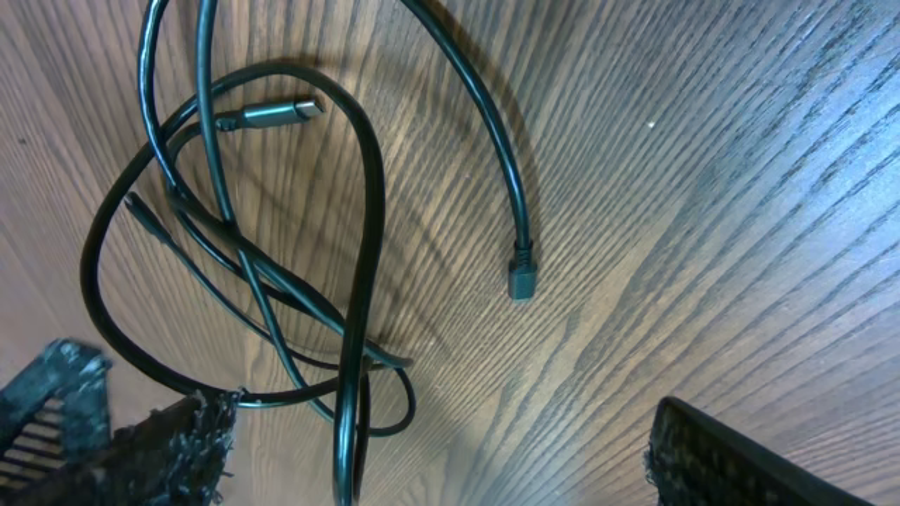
### How far is it, along the gripper's heading, from the fingertips to the black plug at x=523, y=267? (Unit: centimeters) Roughly is fine.
~8 cm

### left or right of the gripper, the black plug at x=523, y=267?
right

